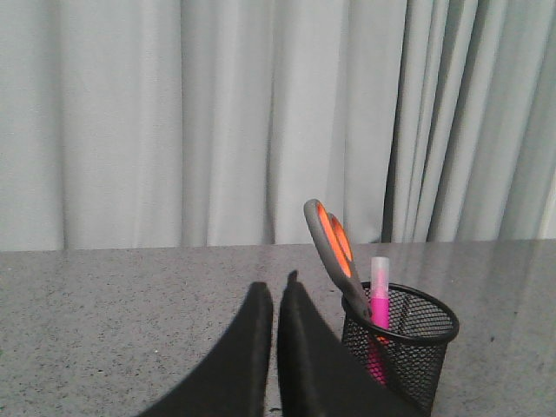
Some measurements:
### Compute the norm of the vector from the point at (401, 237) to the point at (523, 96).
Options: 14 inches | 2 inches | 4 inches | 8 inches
14 inches

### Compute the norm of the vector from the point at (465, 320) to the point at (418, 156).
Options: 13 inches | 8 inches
13 inches

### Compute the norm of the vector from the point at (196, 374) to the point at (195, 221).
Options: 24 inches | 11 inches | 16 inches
24 inches

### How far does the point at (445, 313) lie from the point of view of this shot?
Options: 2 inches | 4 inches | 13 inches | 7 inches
13 inches

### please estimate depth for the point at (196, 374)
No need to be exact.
3 inches

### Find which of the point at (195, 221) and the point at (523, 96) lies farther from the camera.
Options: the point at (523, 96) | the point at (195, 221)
the point at (523, 96)

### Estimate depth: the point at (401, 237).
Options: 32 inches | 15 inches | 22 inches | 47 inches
32 inches

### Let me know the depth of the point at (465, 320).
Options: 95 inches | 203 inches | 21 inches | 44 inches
21 inches

